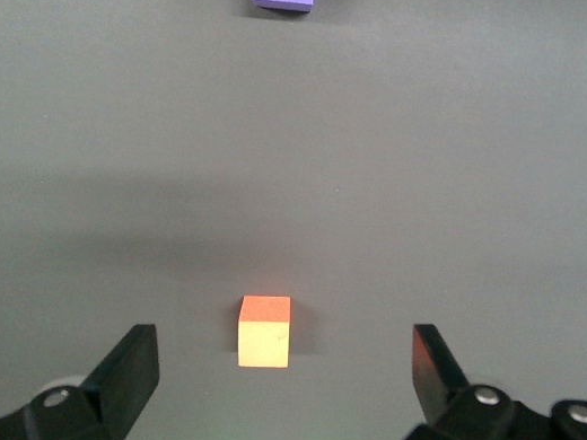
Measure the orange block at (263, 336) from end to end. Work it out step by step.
True size: about 8.5 cm
Opposite edges: (262, 367), (265, 296)
Size in the image = sqrt((265 - 262)^2 + (367 - 296)^2) = 71 px
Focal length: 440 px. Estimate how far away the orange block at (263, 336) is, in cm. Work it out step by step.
Depth = focal length * true size / size in the image = 440 * 8.5 / 71 = 52.7 cm
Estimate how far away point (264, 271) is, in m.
0.56
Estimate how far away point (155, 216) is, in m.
0.54
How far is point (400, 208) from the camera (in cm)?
54.4
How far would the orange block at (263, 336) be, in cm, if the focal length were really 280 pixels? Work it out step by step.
Depth = focal length * true size / size in the image = 280 * 8.5 / 71 = 33.5 cm
